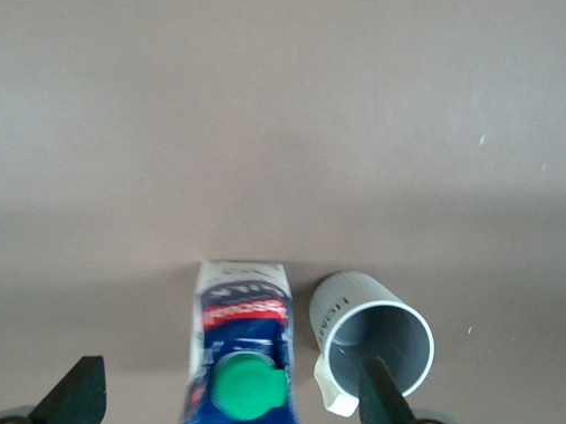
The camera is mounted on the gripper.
Calculate the distance from the point at (218, 299) to the point at (85, 364). (in cm)

12.4 cm

Point to the cup.

(373, 338)

Distance between the point at (13, 134) and the point at (149, 231) please
(in cm)

14.4 cm

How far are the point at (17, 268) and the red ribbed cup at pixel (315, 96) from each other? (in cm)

not in the image

Can you see the milk?

yes

